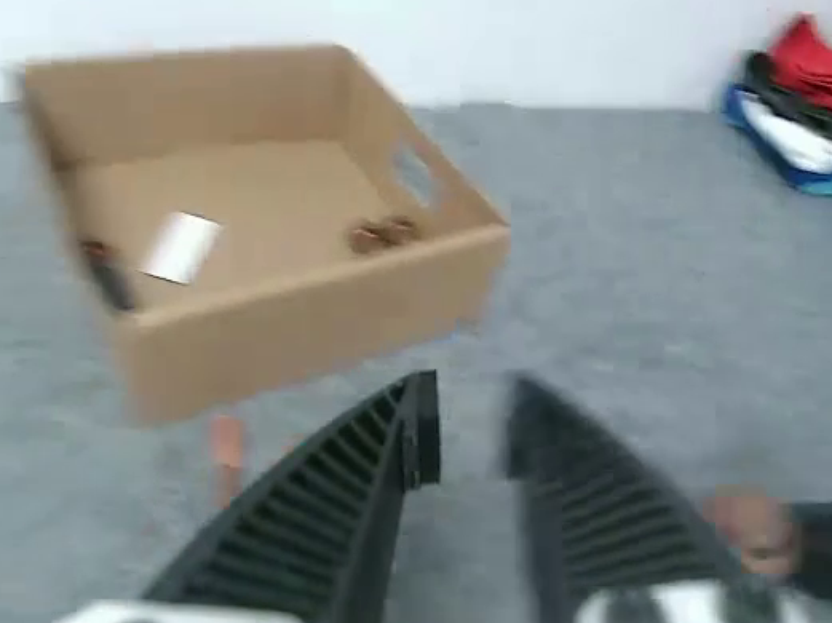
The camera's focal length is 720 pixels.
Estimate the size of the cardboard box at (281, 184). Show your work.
True span ≈ 19.4 cm
Edges: (73, 251), (425, 138)
Span in pixels = √((425 − 73)² + (251 − 138)²) = 370 px
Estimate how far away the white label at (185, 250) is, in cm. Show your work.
True span ≈ 2.7 cm
Edges: (158, 236), (203, 259)
Span in pixels = √((203 − 158)² + (259 − 236)²) = 51 px
Distance from the camera = focal length × true span / span in pixels = 720 × 2.7 / 51 = 38.1 cm
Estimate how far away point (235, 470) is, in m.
0.308
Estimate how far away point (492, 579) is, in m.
0.305
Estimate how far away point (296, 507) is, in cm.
9.6
